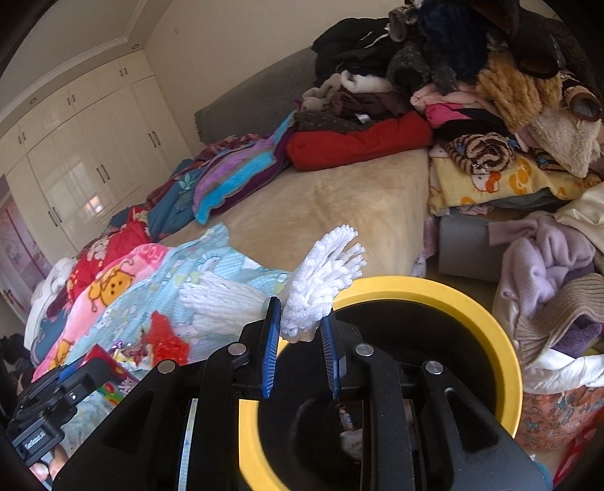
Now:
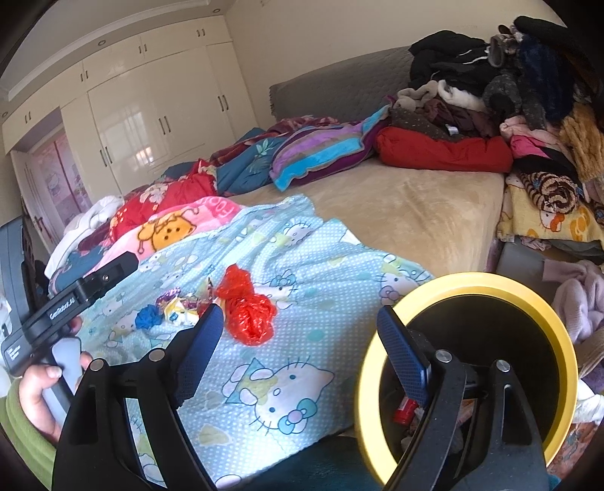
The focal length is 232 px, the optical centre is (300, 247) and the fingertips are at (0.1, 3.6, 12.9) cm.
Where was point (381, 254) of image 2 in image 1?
[274, 275]
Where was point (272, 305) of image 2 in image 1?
[183, 344]
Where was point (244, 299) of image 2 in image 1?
[161, 342]
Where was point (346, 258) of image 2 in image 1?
[245, 285]
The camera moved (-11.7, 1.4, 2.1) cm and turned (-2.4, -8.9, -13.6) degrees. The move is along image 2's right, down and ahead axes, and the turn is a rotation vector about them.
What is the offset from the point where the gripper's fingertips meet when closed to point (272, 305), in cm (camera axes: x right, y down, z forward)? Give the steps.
Same point in image 1: (183, 344)
Lens distortion: too large to triangulate
Depth by eye ~ 30.0 cm
Right of the camera ~ -3.7 cm
Down from the camera ~ 7.7 cm
Offset = (right, down, depth) - fingertips = (-3.7, 7.7, 30.0) - (0.1, 3.6, 12.9) = (-3.8, 4.1, 17.1) cm
Between the fingers? no
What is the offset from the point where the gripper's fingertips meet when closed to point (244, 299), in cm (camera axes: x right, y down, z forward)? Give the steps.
Same point in image 1: (161, 342)
Lens distortion: too large to triangulate
Depth by eye ~ 30.7 cm
Right of the camera ~ -7.6 cm
Down from the camera ~ 7.1 cm
Offset = (right, down, depth) - fingertips = (-7.6, 7.1, 30.7) - (0.1, 3.6, 12.9) = (-7.7, 3.5, 17.8) cm
Between the fingers? no
